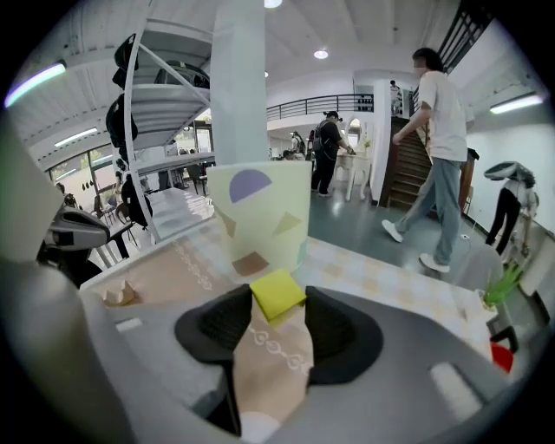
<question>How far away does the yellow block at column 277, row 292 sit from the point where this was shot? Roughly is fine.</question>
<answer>about 9 cm</answer>
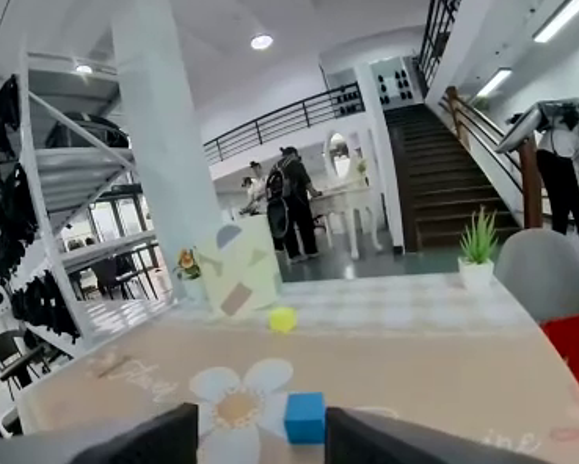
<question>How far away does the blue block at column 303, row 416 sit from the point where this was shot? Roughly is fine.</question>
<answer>about 15 cm</answer>
